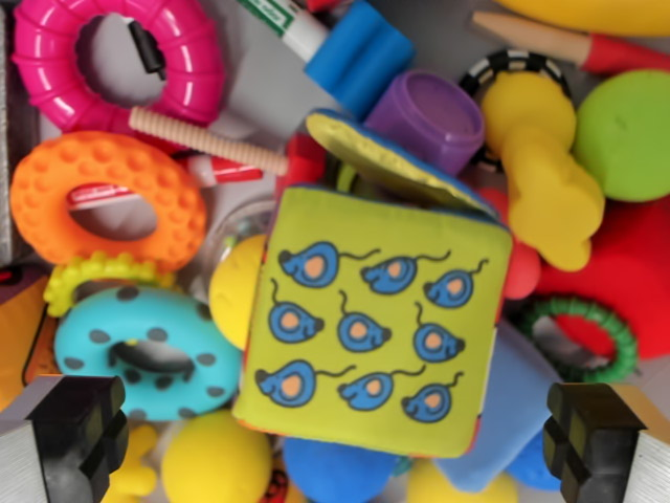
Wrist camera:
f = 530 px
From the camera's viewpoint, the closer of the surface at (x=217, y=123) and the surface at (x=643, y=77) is the surface at (x=643, y=77).
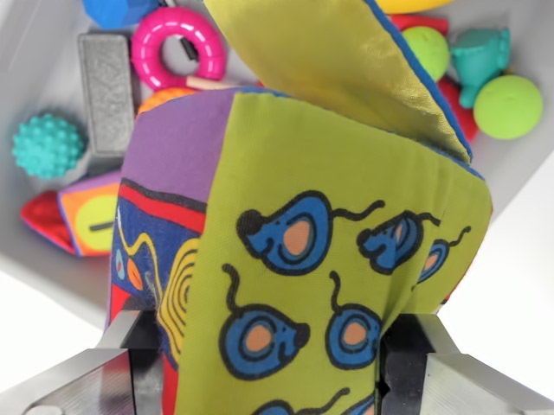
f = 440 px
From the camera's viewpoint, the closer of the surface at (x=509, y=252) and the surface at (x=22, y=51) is the surface at (x=22, y=51).
